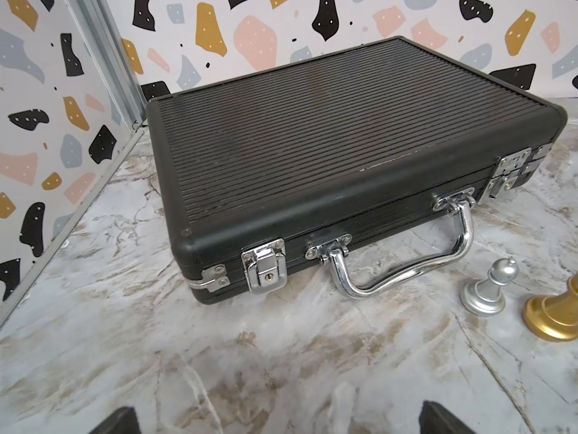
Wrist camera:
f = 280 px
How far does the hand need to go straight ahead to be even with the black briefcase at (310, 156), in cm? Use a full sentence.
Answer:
Moving straight along its axis, the tool tip reaches the level of the black briefcase at (310, 156) after 14.4 centimetres.
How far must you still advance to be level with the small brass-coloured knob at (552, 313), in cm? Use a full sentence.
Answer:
For the fingertips to be even with the small brass-coloured knob at (552, 313), the arm must advance 7.4 centimetres.
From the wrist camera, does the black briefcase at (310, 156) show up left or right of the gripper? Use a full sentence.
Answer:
With the gripper as reference, the black briefcase at (310, 156) sits to the right.
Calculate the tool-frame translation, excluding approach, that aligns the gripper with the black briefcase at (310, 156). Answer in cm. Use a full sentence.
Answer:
The in-plane displacement from the gripper axis to the black briefcase at (310, 156) amounts to 2.2 centimetres to the right and 5.7 centimetres up.
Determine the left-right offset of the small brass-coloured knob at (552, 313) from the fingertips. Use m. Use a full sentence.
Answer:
Measured left/right from the fingertips, the small brass-coloured knob at (552, 313) sits 0.162 metres to the right.
